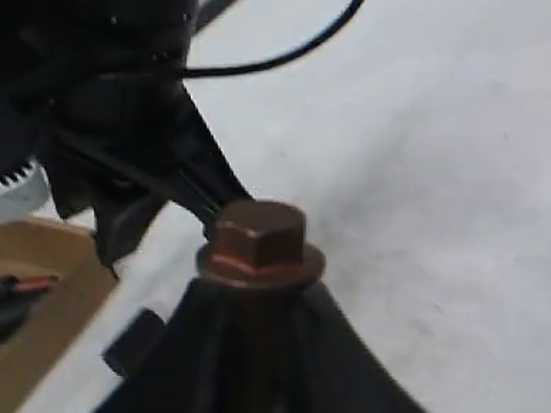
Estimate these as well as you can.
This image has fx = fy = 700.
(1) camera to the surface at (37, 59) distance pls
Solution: Roughly 234 mm
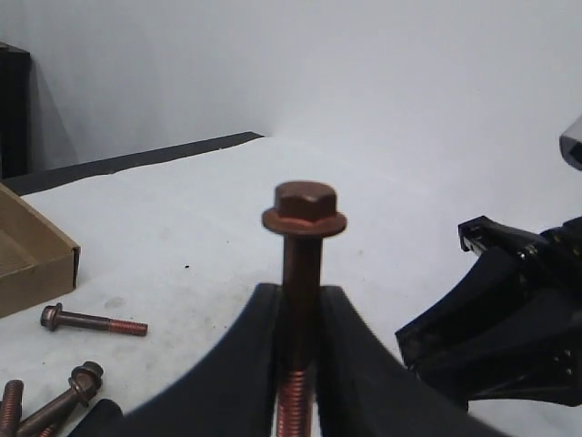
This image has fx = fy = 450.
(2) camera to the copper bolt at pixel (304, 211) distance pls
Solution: Roughly 98 mm
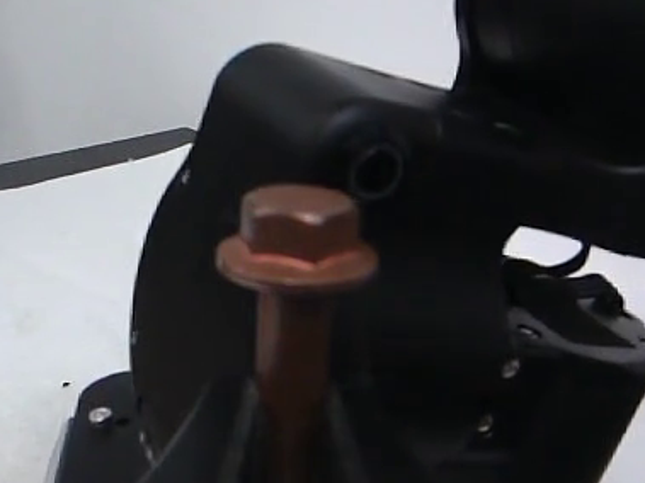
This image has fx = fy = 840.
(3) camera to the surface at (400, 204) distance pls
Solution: Roughly 145 mm
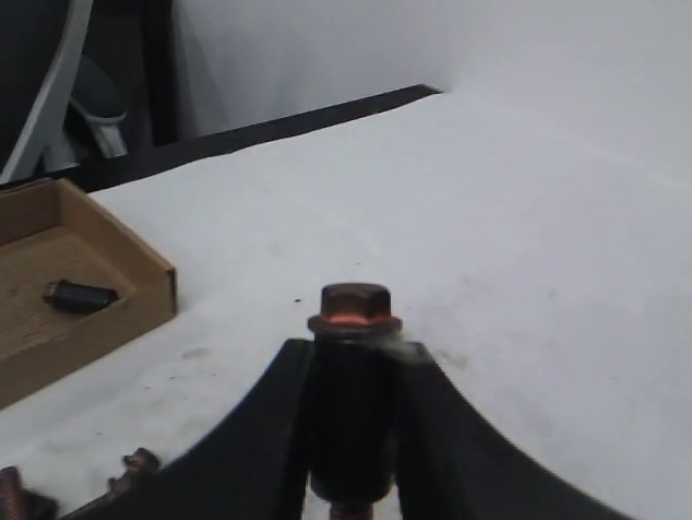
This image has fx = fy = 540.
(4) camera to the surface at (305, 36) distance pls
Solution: Roughly 974 mm
